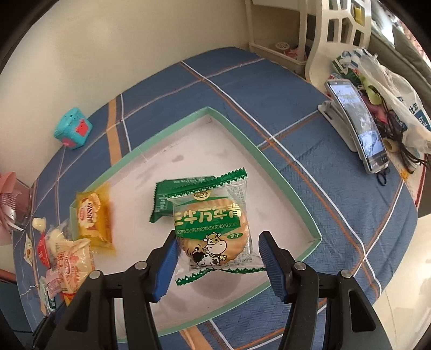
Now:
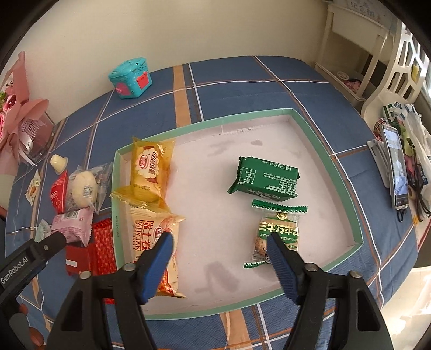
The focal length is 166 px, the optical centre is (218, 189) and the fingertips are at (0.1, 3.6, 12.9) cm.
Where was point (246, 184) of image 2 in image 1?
[161, 210]
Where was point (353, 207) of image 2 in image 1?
[303, 196]
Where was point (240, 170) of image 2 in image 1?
[155, 197]
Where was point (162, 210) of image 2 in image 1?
[111, 249]
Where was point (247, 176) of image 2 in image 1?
[161, 202]
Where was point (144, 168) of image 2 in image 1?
[83, 219]
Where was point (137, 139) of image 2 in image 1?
[79, 193]
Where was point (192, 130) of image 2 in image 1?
[120, 168]
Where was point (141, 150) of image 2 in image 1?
[80, 203]
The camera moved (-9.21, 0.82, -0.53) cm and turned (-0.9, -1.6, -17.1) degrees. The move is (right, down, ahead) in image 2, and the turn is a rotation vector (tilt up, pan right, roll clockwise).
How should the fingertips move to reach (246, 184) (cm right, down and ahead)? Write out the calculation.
Same point in image 1: (161, 210)
Lens distortion: small
Corrected for the turn = (161, 210) rotated by (0.9, 1.6, 17.1) degrees = (163, 190)
Parallax in x = 163 − 246 = -83 px
Pixels from centre = 163 − 218 = -55 px
Depth = (focal length × move right − pixels from centre × move ahead) ÷ parallax = (166 × (-9.21) − (-55) × (-0.53)) ÷ (-83) = (-1528.86 − 29.15) ÷ (-83) = -1558.01 ÷ (-83) = 18.8 cm
Right of the camera = (x − centre x) × depth ÷ focal length = (246 − 218) × 18.8 ÷ 166 = 3.2 cm
Down from the camera = (y − centre y) × depth ÷ focal length = (184 − 189) × 18.8 ÷ 166 = -0.6 cm
Offset = (right, down, depth) − fingertips = (3.2, -0.6, 18.8) − (0.1, 3.6, 12.9) = (3.1, -4.2, 5.9) cm
Is that point where the fingertips would close? no
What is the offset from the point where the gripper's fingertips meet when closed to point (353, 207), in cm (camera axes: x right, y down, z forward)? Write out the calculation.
Same point in image 1: (303, 196)
Lens distortion: too large to triangulate
Depth ≈ 15.9 cm
Right of the camera ≈ 17.4 cm
Down from the camera ≈ 2.2 cm
Offset = (right, down, depth) − fingertips = (17.4, 2.2, 15.9) − (0.1, 3.6, 12.9) = (17.3, -1.4, 3.0) cm
Is that point where the fingertips would close? no
